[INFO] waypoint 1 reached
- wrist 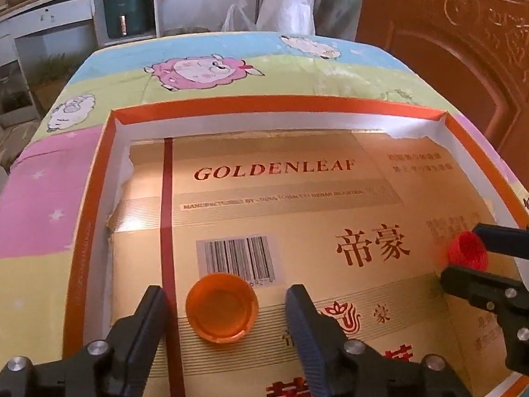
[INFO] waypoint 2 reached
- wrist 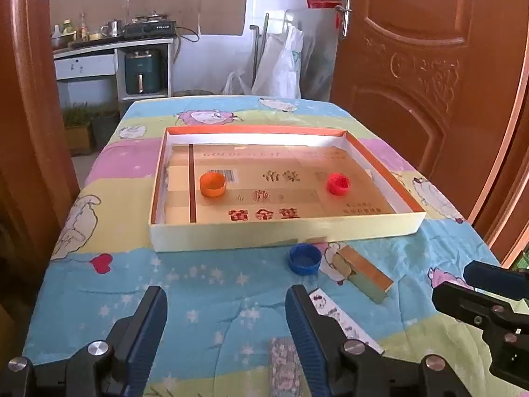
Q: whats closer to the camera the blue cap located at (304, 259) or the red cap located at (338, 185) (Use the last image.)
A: the blue cap
